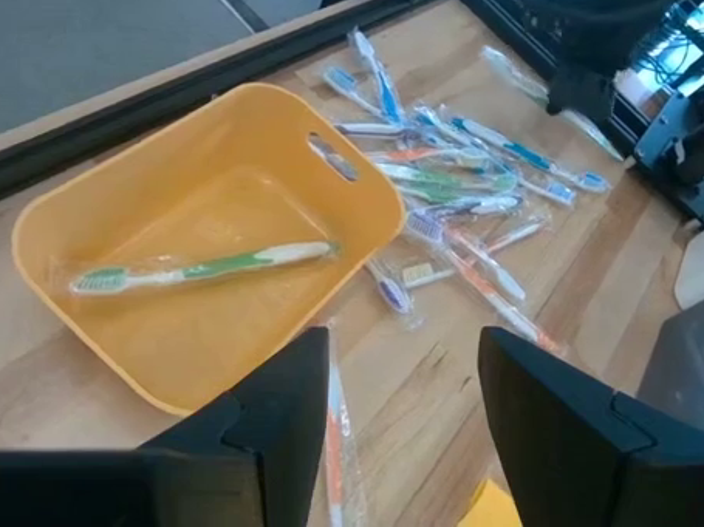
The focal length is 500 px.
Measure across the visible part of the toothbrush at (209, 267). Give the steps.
Actual span ≈ 17.6 cm
Opposite edges: (69, 286), (332, 252)
Span in pixels = sqrt((332 - 69)^2 + (286 - 252)^2) = 265 px
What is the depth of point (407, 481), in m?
0.336
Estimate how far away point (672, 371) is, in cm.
43.6
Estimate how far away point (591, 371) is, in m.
0.441
